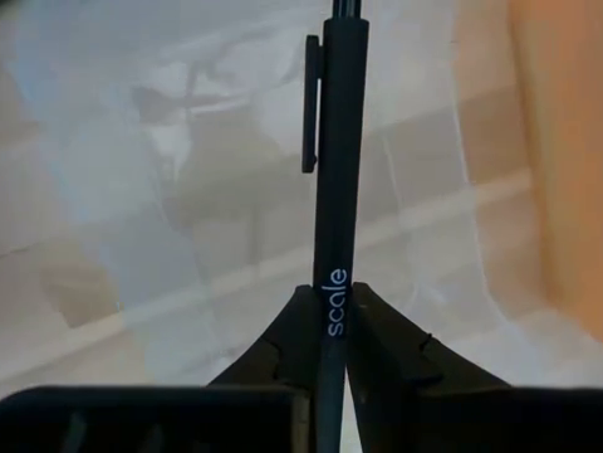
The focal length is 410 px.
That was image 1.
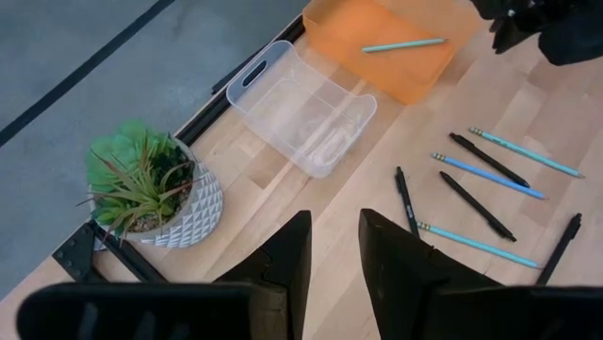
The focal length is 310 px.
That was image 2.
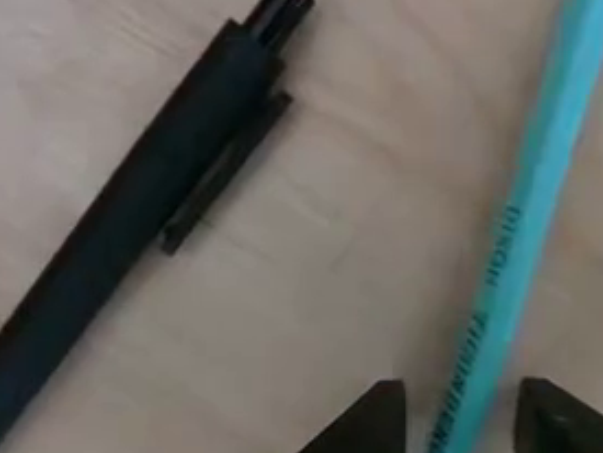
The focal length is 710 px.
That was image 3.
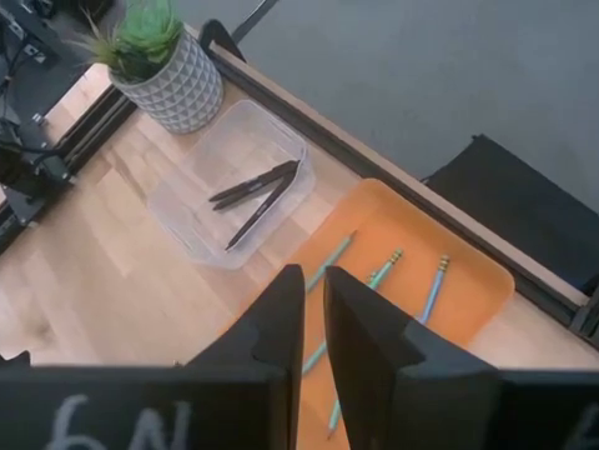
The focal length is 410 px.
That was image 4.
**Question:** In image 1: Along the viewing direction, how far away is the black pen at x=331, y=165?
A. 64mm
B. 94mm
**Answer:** B

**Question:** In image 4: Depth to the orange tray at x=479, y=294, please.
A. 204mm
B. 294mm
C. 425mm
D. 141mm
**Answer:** C

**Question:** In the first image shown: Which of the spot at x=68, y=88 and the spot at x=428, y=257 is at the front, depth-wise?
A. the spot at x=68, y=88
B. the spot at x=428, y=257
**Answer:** A

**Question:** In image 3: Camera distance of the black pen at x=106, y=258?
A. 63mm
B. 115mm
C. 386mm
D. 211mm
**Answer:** B

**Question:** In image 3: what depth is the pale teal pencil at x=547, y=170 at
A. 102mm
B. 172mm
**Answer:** A

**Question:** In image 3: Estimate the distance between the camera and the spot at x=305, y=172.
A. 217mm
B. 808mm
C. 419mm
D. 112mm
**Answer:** D

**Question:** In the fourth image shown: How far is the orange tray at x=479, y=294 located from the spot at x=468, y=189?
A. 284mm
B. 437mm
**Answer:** B

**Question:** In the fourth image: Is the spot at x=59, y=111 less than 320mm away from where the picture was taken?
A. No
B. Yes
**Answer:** A

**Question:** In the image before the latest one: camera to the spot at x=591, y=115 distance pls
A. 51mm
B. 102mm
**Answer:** B

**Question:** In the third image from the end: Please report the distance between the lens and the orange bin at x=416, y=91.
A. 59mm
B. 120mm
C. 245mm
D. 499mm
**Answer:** D

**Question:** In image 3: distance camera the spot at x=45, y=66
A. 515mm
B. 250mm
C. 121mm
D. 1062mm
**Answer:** C

